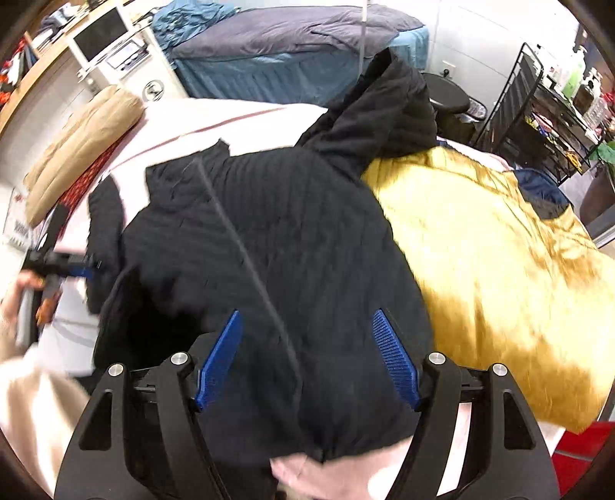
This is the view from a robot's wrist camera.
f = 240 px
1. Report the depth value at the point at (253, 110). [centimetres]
about 51.5 centimetres
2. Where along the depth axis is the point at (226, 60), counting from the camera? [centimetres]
about 93.3 centimetres
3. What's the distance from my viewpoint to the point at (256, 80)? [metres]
about 0.999 metres
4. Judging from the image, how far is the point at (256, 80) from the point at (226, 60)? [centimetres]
about 23.7 centimetres
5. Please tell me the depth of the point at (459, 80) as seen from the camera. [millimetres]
about 842 millimetres
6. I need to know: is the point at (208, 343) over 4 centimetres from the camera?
yes
